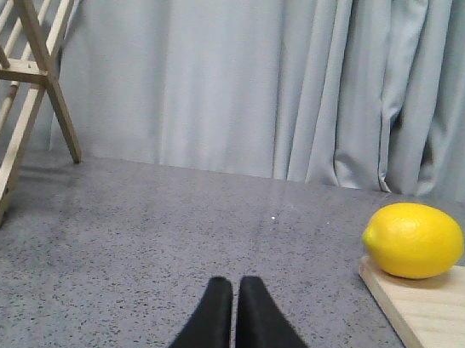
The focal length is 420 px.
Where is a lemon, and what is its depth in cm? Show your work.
Pixel: (414, 241)
Opposite edges: (363, 240), (463, 240)
Size in the image = 463 - 363 = 100 px
Physical size: about 8.3 cm
Distance = focal length * physical size / size in the image = 420 * 8.3 / 100 = 34.9 cm
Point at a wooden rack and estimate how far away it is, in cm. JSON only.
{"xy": [10, 94], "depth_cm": 48.4}
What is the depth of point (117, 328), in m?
0.29
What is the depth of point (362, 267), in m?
0.40
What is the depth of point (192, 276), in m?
0.37
